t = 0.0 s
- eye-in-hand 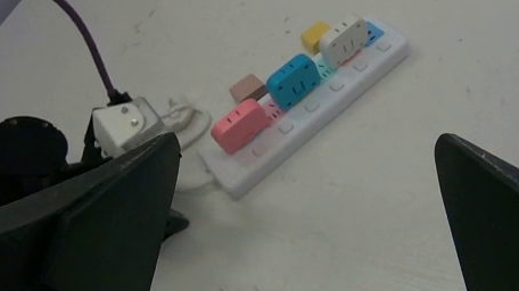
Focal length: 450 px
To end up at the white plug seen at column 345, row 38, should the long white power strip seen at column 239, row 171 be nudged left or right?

right

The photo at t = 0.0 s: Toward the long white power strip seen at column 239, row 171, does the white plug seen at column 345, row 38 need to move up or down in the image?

down

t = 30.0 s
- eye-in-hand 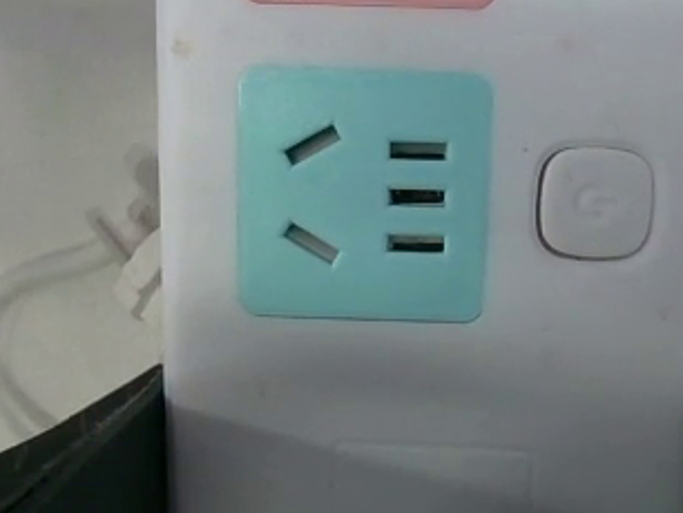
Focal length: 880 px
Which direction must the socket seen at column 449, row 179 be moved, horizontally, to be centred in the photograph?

left

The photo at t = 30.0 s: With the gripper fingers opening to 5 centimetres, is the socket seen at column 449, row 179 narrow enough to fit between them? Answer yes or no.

yes

